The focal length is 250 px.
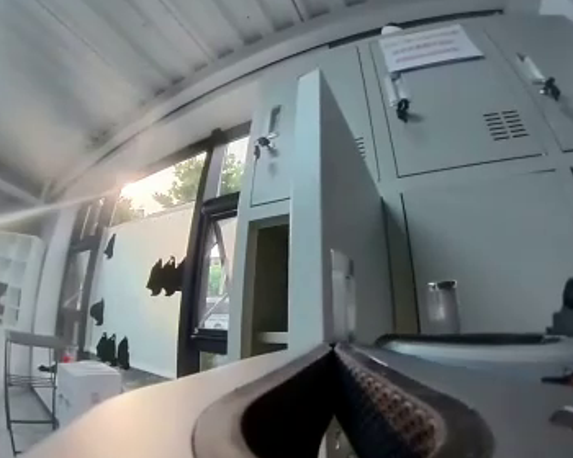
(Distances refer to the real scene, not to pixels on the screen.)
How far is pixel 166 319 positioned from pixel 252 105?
1.64 metres

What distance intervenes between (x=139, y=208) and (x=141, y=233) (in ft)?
1.05

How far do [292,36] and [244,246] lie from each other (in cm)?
148.8

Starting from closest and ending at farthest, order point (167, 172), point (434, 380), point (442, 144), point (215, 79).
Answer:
point (434, 380), point (442, 144), point (215, 79), point (167, 172)

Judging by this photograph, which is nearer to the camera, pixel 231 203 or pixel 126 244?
pixel 231 203

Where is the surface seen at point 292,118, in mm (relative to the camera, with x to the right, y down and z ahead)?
(8, -254, 542)

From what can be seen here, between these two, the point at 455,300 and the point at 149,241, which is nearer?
the point at 455,300

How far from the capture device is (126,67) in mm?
1649

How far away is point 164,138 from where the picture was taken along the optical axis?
6.774ft

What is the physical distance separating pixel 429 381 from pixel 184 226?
78.29 inches

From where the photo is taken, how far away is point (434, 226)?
31.8 centimetres

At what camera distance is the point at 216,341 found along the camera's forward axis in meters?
1.31

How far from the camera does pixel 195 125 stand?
1.92 m

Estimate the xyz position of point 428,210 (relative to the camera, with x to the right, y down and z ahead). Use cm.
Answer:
(21.1, -2.9, 33.0)

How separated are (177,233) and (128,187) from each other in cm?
132.7

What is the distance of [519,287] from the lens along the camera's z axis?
231 mm

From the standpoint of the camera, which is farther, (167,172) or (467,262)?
(167,172)

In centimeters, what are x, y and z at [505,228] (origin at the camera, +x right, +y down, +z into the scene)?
(30.3, -0.1, 26.3)

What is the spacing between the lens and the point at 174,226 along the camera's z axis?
1.94 meters

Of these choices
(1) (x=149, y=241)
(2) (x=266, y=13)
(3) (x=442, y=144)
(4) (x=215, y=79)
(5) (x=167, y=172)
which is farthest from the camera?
(5) (x=167, y=172)

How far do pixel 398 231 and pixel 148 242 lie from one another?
2192 mm

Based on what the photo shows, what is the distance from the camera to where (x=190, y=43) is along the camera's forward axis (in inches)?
59.23

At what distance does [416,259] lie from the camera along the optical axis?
31.6 cm
